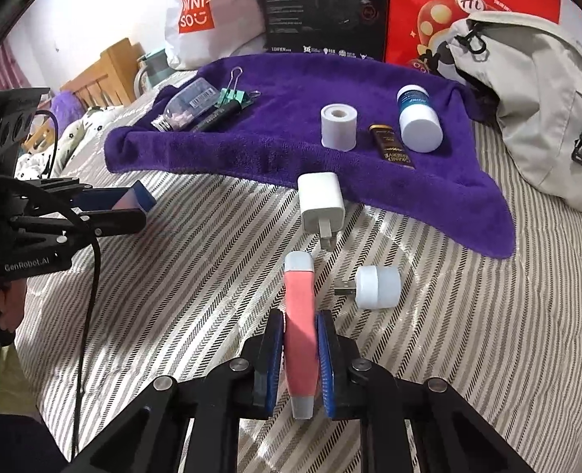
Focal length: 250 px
point x=494, y=347 z distance from camera: 10.1 cm
the pink tube at x=300, y=321 depth estimate: 11.3 cm
camera-to-striped bed at x=476, y=362 distance: 10.0 cm
distance camera to point x=249, y=57: 28.9 cm
which farther point x=137, y=140 vs point x=340, y=63: Point x=340, y=63
point x=494, y=347 to the pink tube at x=300, y=321 dist: 12.3 cm
